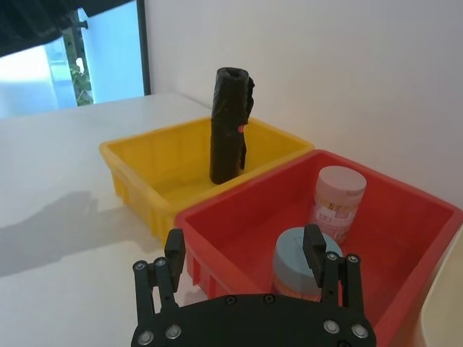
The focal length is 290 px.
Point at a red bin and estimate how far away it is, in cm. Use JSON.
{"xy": [405, 238], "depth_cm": 32.9}
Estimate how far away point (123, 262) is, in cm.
29.3
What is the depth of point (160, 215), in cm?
26.9
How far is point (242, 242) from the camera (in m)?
0.323
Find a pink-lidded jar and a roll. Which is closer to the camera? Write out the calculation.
Pink-lidded jar: at (338, 199), depth ≈ 28.9 cm
Roll: at (231, 124), depth ≈ 36.4 cm
Compare the depths: 28.9 < 36.4
Closer: pink-lidded jar
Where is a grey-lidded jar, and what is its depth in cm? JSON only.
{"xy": [295, 262], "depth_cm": 19.9}
